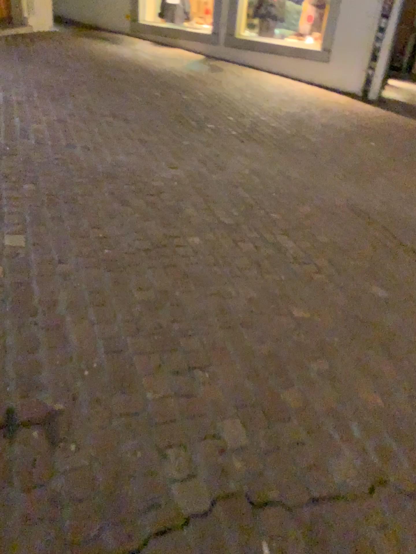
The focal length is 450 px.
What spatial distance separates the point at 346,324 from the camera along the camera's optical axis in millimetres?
2258

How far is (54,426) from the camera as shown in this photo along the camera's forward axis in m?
1.43

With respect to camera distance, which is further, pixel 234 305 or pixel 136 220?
pixel 136 220

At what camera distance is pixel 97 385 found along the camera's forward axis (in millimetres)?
1610

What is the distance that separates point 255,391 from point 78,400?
2.17ft

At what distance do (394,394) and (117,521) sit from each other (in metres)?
1.24

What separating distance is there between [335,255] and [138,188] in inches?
54.5

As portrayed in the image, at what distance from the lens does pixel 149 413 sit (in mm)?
1556

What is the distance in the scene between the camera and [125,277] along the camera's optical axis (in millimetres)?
2193

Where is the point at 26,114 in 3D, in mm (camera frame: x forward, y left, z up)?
(3916, 1561, 1348)

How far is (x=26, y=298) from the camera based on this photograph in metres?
1.91

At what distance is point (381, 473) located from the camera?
5.10 ft

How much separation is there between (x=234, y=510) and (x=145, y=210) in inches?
76.1

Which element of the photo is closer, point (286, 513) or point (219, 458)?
point (286, 513)

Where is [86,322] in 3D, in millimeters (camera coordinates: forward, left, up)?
(1871, 496, -212)

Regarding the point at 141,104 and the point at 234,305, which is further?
the point at 141,104

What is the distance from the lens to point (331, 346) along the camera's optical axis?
6.85 ft

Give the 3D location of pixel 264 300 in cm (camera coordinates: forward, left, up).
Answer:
(228, -29, -15)

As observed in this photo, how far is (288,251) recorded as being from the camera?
279 centimetres

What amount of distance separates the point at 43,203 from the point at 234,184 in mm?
1504

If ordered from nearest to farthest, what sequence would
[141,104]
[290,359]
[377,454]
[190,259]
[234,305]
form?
[377,454]
[290,359]
[234,305]
[190,259]
[141,104]

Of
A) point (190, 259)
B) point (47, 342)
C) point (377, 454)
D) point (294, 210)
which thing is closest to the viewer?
point (377, 454)

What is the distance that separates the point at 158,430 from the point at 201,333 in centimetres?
56
